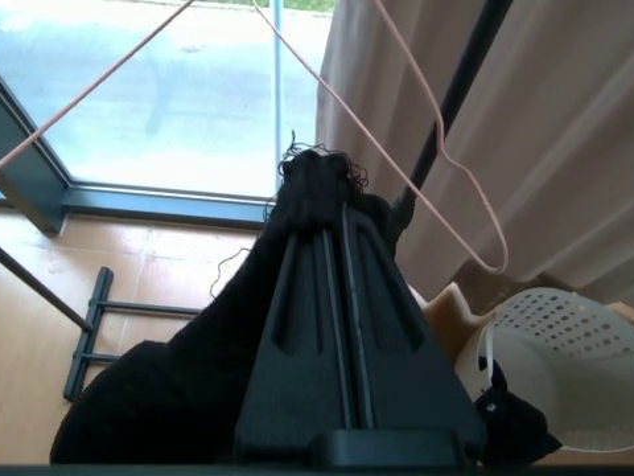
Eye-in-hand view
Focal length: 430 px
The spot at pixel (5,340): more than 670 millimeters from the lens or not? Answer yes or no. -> yes
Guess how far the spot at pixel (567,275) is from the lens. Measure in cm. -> The spot at pixel (567,275) sits about 109.4 centimeters away.
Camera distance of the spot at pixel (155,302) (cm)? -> Depth: 132.0 centimeters.
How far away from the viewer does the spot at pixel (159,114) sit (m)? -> The depth is 1.208 meters.
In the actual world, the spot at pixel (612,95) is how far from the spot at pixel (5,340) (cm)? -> That's roughly 156.8 centimeters.
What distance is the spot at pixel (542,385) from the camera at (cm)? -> Close to 129.4 centimeters.
